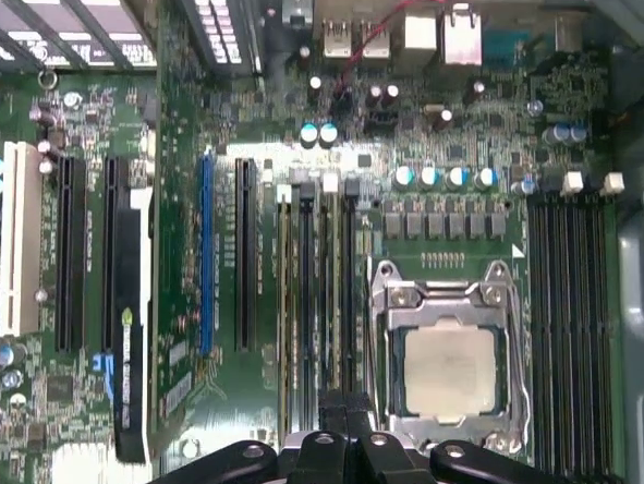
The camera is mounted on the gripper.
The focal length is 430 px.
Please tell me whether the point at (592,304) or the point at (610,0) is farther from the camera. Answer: point at (592,304)
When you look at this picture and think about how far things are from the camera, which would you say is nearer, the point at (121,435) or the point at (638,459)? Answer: point at (121,435)
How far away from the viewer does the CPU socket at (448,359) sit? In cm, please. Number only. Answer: 20.2
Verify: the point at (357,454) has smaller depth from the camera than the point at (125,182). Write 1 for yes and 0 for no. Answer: 1
